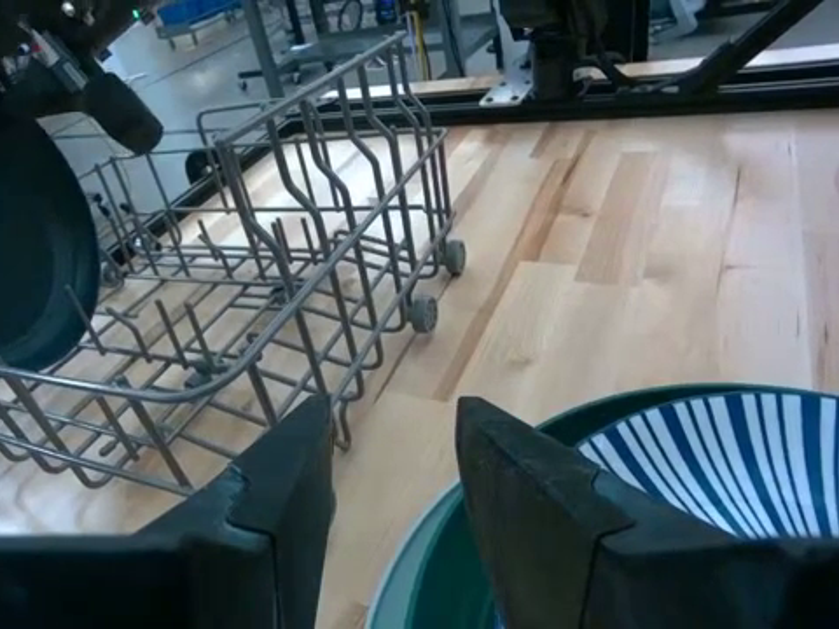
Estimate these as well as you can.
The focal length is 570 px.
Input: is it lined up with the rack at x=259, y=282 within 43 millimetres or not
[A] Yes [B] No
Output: [B]
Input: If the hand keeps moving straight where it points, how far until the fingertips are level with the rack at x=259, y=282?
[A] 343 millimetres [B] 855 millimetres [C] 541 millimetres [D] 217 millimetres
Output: [A]
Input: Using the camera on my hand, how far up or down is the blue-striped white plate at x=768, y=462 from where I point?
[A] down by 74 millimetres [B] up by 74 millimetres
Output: [A]
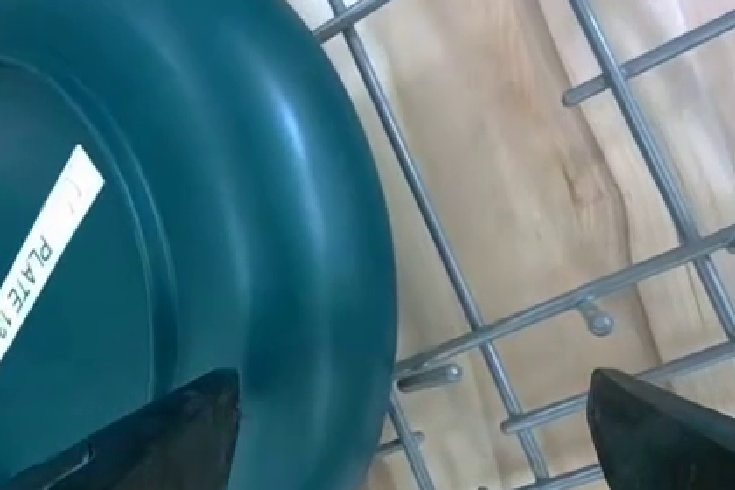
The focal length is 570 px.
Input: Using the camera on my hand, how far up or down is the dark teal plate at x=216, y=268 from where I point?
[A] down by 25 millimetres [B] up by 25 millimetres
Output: [B]
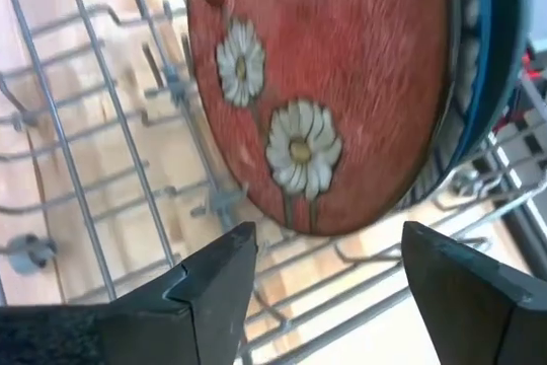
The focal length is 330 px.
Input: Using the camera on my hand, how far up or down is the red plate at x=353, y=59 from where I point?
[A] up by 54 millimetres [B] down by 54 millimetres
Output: [A]
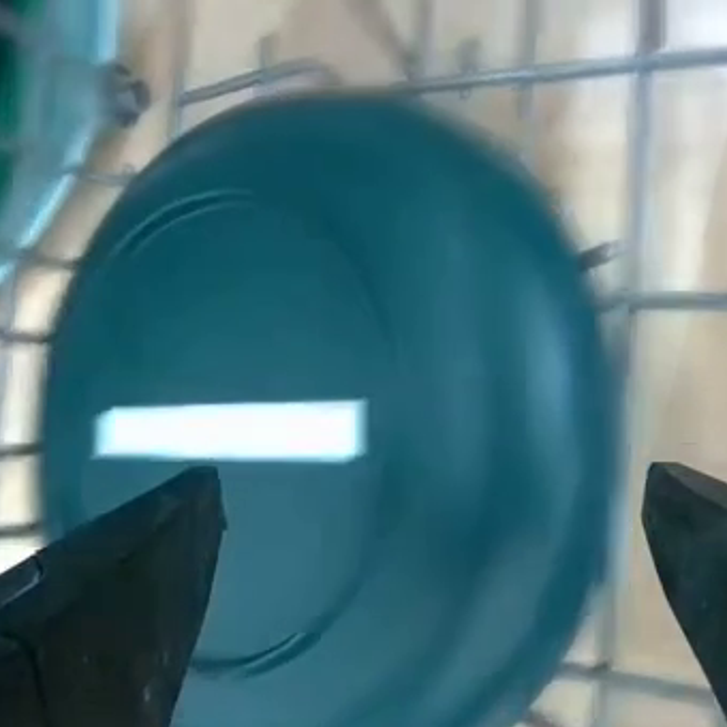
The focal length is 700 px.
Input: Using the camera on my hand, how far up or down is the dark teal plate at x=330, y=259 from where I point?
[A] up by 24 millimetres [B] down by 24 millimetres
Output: [A]
